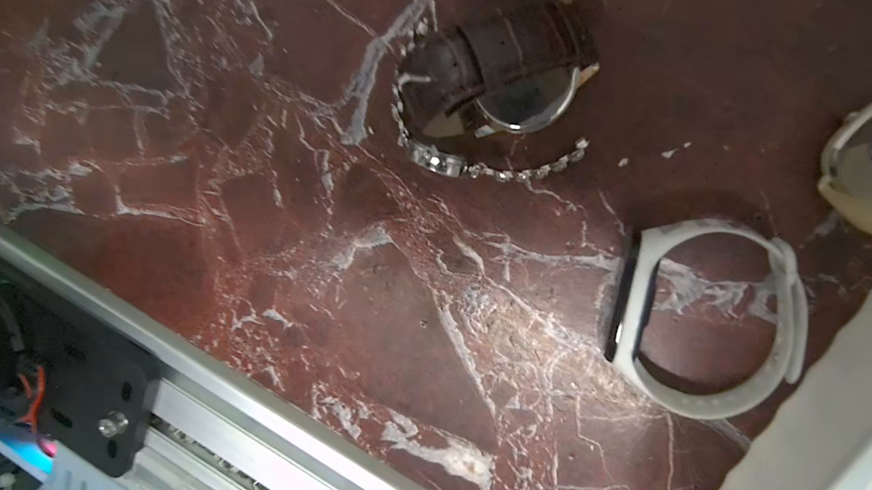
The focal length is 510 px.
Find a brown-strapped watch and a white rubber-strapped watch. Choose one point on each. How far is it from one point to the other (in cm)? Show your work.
Brown-strapped watch: at (491, 75), depth ≈ 13.3 cm
White rubber-strapped watch: at (653, 243), depth ≈ 17.3 cm
Gap in the image plane ≈ 7.0 cm
Depth gap = 17.3 - 13.3 = 4.0 cm
Straight-line distance = √(gap in the image plane² + depth gap²) = √(7.0² + 4.0²) = 8.1 cm
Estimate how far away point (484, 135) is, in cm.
18.9
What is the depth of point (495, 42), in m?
0.133
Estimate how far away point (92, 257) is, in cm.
26.4
